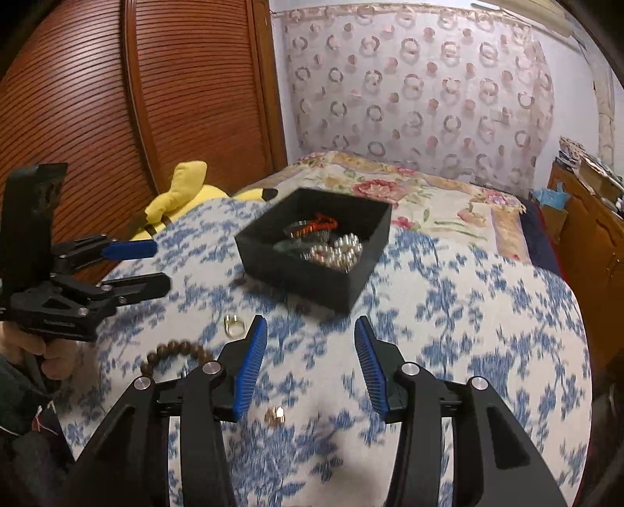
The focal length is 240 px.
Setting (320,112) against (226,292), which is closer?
(226,292)

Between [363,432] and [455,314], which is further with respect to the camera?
[455,314]

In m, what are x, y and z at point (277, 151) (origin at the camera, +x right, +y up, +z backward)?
(-0.218, 0.738, -1.464)

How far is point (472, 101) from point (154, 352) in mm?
2149

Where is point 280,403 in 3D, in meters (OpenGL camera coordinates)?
(-0.023, -0.107, -0.160)

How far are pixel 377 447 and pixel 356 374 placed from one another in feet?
0.21

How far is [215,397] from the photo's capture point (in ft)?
0.21

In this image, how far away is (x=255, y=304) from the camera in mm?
240

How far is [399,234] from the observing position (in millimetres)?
305

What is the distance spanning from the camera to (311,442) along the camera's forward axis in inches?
5.30

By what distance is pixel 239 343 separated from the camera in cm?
9.6

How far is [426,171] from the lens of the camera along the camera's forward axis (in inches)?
69.42

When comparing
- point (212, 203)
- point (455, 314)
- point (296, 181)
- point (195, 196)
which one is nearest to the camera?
point (455, 314)

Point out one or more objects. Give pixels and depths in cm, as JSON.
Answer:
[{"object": "wooden wardrobe", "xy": [136, 116], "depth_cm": 56.5}, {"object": "black box", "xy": [312, 245], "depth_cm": 27.0}]

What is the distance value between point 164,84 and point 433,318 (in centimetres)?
107.3

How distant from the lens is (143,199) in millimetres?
748

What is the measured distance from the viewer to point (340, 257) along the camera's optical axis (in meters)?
0.24

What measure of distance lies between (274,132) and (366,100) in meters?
0.91
